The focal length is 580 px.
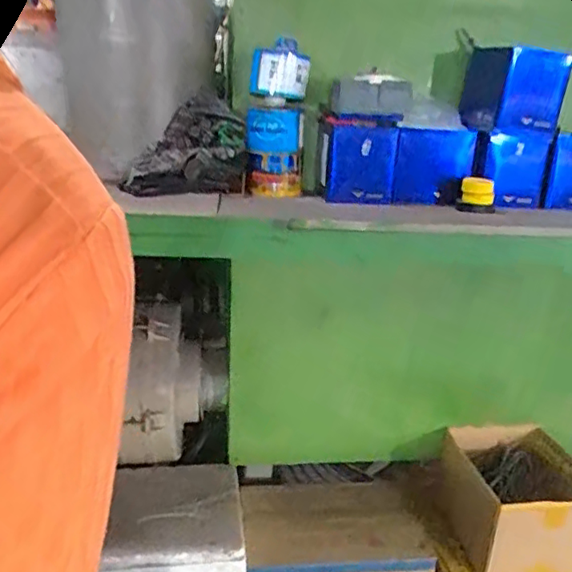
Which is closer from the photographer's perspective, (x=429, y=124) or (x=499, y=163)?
(x=429, y=124)

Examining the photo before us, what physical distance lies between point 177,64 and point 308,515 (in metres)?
1.054

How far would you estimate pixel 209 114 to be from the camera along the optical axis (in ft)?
3.570

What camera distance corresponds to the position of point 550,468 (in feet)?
4.764

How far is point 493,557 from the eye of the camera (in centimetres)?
127.8

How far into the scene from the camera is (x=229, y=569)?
3.864 feet

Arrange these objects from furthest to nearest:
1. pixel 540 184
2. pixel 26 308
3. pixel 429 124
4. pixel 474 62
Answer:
1. pixel 540 184
2. pixel 429 124
3. pixel 474 62
4. pixel 26 308

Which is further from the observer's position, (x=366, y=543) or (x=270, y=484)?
(x=270, y=484)

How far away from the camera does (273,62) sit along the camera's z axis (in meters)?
1.003

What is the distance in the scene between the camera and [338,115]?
3.478 feet

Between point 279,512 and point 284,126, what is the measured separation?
0.900m

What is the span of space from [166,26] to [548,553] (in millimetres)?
1378

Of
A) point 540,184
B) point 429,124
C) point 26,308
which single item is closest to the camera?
point 26,308

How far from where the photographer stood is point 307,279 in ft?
4.468

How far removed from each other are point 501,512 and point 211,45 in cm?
111.2

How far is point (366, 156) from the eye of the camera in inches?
41.10

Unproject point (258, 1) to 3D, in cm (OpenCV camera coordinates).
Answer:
(-4.8, -49.1, 100.7)

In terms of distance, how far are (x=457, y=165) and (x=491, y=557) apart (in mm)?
852

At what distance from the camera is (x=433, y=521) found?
141.5 cm

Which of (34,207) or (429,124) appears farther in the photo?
(429,124)

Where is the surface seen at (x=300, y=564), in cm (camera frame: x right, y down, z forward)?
(3.0, 58.6, 123.0)

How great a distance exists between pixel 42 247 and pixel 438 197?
1.093 meters

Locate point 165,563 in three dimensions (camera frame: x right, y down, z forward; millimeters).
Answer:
(-233, 537, 1132)
